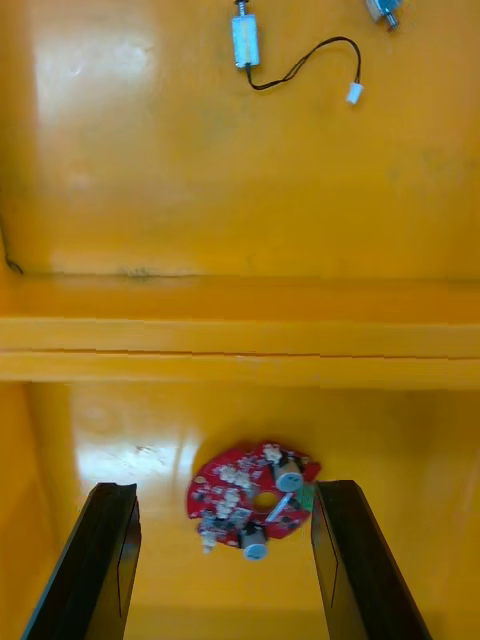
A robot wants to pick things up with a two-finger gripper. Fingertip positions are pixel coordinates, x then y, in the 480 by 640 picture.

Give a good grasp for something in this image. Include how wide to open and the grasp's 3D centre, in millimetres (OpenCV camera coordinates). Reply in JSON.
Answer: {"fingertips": [[322, 80], [379, 54]], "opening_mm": 29, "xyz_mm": [59, -120, 191]}

